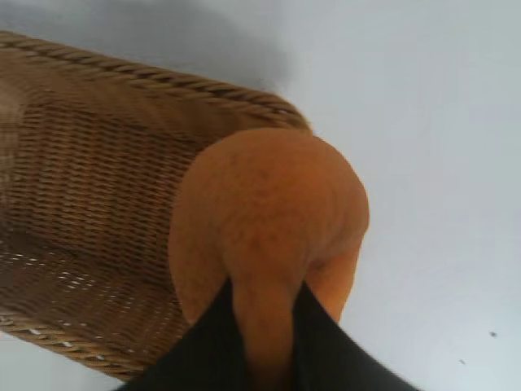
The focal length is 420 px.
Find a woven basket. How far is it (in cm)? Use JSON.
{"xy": [102, 133], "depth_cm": 33.7}
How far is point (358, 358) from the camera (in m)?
0.075
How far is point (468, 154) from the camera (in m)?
0.309
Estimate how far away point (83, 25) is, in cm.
34.6
